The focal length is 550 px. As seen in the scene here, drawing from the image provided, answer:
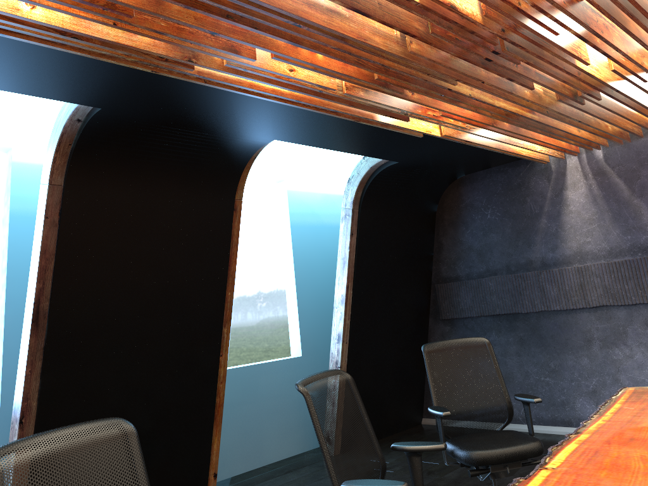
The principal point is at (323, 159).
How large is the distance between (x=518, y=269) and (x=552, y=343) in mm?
873

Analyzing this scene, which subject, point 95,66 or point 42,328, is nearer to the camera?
point 95,66

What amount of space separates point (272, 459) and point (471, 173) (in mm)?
4132

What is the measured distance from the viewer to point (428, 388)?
23.9 feet

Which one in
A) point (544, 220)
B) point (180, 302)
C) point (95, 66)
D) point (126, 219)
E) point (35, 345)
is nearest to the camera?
point (95, 66)

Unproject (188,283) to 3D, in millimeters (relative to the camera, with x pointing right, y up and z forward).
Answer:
(-1189, -1081, 4862)

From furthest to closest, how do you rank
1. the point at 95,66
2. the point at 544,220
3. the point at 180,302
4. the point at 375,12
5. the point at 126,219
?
the point at 544,220 > the point at 180,302 > the point at 126,219 > the point at 95,66 > the point at 375,12

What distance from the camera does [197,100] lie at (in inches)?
152

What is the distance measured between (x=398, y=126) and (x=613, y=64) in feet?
5.26

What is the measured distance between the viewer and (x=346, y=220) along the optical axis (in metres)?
6.41

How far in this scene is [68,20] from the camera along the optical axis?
2594mm

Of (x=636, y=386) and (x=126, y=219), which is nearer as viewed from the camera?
(x=126, y=219)

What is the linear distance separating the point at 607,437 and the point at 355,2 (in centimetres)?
239

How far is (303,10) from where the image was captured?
2.71 meters

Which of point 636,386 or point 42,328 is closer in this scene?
point 42,328

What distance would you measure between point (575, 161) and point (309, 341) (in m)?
3.83

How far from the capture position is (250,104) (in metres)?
4.02

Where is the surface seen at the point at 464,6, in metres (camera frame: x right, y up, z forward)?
(0.73, 0.79, 2.86)

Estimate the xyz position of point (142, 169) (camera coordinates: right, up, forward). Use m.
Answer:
(-1.48, -0.08, 4.52)

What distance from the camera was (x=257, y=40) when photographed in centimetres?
293

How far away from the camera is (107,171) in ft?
14.2

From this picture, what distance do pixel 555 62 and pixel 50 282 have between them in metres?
3.87

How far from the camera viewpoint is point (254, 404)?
20.2ft
